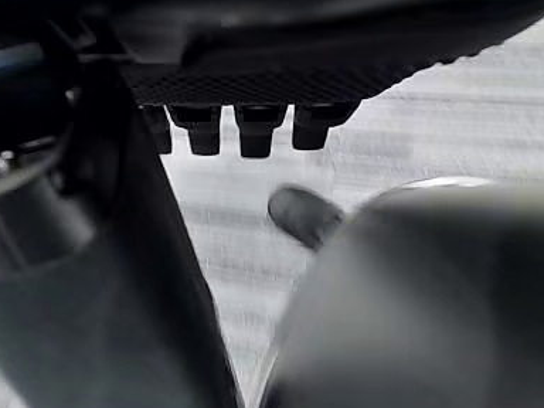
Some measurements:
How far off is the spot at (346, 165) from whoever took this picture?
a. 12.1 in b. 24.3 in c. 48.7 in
b.

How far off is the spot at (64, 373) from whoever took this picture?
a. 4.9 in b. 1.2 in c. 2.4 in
c.

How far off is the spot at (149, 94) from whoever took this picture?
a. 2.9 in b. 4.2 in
a.

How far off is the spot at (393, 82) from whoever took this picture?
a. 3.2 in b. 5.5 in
a.

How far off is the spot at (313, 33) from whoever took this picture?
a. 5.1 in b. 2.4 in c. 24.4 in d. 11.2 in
b.

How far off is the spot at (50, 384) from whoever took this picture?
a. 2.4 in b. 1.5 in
a.

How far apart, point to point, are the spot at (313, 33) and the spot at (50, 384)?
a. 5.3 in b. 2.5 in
b.

